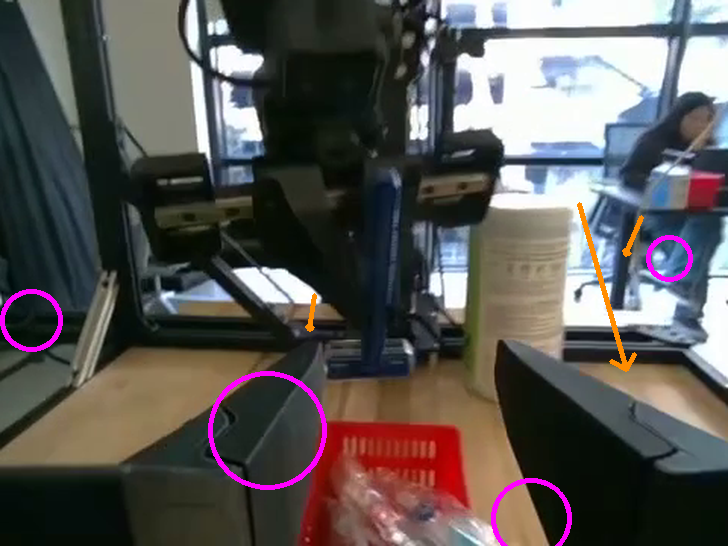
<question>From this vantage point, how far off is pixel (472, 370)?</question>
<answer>54.1 cm</answer>
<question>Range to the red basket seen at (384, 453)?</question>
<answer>39.4 cm</answer>
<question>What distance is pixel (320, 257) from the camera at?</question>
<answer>20.5 cm</answer>
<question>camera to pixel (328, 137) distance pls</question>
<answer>24.0 cm</answer>
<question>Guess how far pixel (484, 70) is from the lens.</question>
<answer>324.1 cm</answer>
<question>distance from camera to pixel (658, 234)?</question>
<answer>278.5 cm</answer>
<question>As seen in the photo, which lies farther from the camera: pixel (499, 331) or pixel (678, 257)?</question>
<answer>Pixel (678, 257)</answer>
